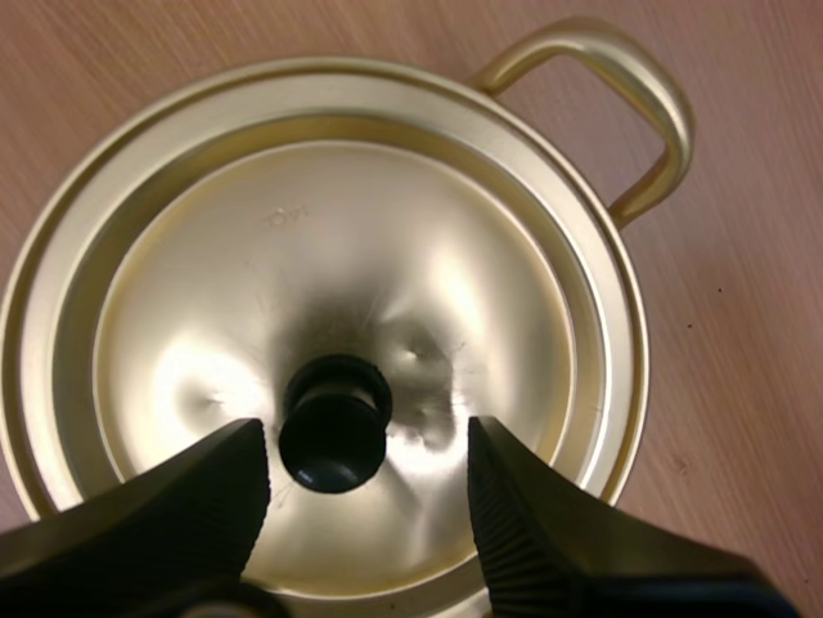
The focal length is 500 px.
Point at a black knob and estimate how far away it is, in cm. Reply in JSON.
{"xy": [336, 426], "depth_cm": 10.7}
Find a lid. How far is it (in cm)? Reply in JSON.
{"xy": [387, 246], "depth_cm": 13.3}
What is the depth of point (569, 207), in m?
0.131
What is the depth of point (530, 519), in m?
0.059
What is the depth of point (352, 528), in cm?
14.1
